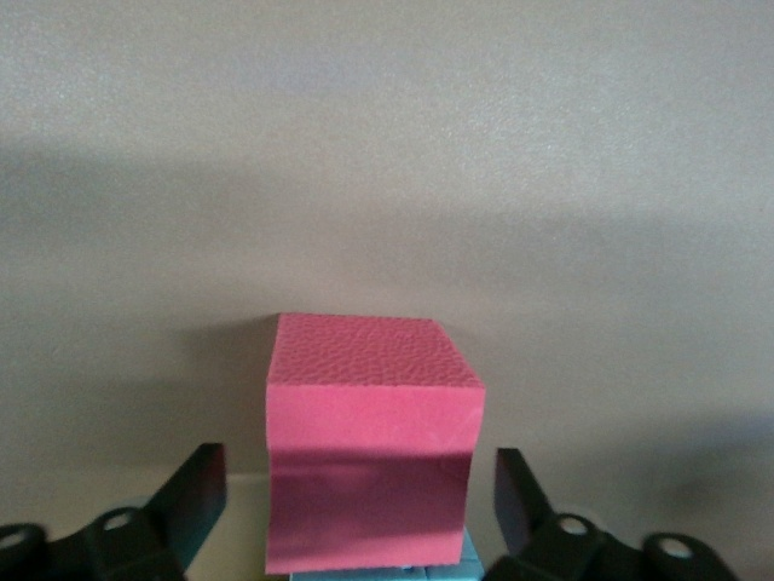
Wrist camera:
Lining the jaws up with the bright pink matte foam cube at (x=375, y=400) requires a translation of 0.006 m to the right and 0.039 m up.
